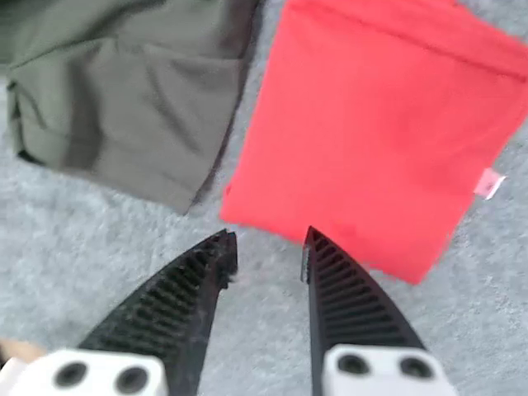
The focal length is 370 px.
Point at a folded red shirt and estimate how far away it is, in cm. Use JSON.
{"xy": [379, 124], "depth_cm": 22.0}
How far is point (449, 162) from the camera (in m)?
0.225
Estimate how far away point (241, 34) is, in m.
0.216
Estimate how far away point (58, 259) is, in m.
0.250
